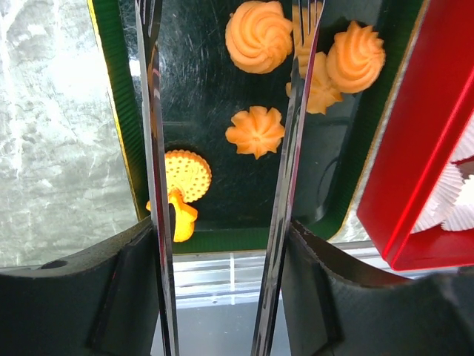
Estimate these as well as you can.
Query: What sign is the red tray @ <433, 105>'s horizontal offset from centre if leftward counts as positive, positive or negative?
Result: Negative
Query: Does dragging the red tray @ <433, 105> rightward take it away from the middle of the image?
Result: Yes
